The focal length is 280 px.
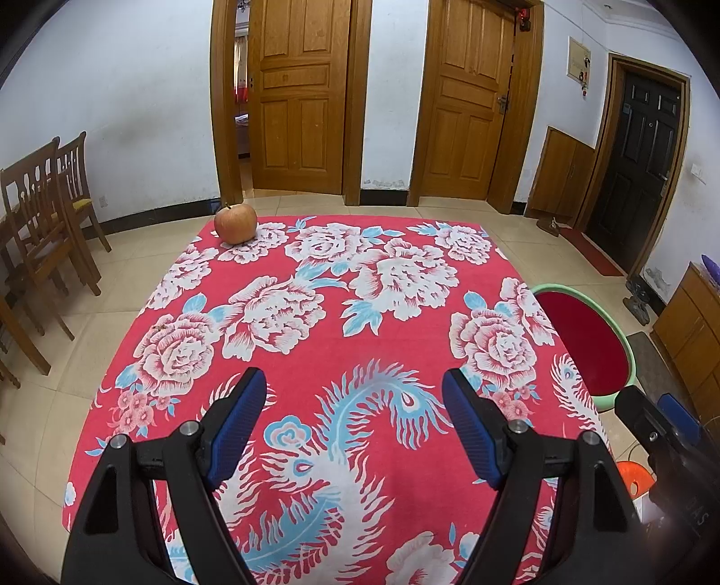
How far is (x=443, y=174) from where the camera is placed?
2051 millimetres

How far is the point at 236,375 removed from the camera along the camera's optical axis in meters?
0.236

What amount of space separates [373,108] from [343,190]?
687 mm

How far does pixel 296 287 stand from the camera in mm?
339

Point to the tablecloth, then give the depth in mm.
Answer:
[341, 342], 278 mm

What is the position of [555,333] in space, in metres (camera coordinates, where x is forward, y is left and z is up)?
(0.296, -0.263, -0.048)

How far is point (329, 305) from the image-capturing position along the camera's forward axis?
0.318 m

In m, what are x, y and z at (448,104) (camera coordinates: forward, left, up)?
(1.640, -0.697, 1.463)

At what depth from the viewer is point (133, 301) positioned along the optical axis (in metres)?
1.065

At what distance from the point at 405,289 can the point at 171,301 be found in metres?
0.308

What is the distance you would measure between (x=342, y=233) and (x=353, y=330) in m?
0.214

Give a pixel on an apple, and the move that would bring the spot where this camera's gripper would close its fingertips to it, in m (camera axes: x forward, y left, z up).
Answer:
(236, 223), offset (0.253, 0.184, 0.147)

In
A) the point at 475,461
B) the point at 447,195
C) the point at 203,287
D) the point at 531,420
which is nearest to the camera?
the point at 475,461

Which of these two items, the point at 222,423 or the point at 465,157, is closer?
the point at 222,423

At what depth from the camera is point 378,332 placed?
290 millimetres

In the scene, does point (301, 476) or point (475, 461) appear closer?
point (475, 461)

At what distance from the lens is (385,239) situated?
1.455 feet

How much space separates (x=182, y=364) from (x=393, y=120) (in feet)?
5.947

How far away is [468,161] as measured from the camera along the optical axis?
6.564 feet
